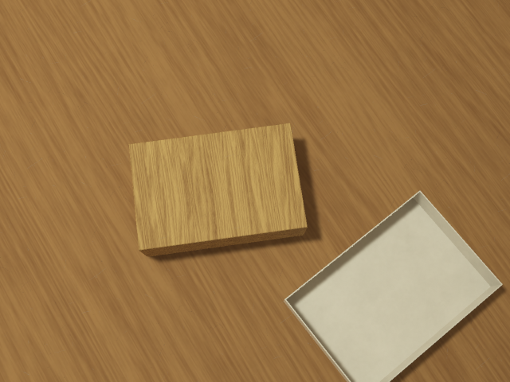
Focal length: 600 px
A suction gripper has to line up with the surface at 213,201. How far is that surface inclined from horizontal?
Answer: About 0°.
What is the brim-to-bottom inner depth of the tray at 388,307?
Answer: About 4.0 cm.
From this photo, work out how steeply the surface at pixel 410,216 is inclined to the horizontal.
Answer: About 0°.
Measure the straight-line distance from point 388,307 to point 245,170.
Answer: About 30.0 cm.
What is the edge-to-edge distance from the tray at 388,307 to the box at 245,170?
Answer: About 5.9 cm.
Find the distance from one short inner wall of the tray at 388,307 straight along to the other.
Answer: About 26.1 cm.
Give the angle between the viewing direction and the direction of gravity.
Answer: About 14°.
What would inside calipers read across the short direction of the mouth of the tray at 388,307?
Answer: About 17.7 cm.
